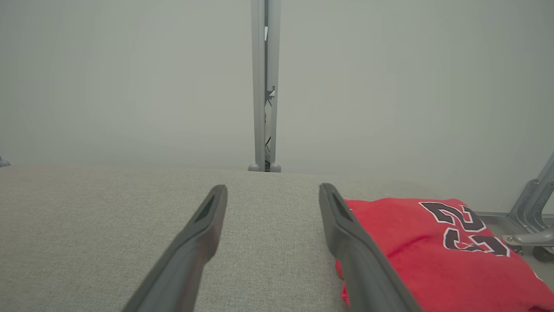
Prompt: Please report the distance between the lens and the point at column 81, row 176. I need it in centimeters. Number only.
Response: 45.9

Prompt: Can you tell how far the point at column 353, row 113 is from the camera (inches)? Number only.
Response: 28.7

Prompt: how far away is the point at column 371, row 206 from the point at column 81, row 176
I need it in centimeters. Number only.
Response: 56.2

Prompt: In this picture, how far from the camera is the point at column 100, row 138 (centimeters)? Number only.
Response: 76.3

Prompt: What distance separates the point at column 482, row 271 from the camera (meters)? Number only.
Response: 0.218

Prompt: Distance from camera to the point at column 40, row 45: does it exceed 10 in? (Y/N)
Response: Y

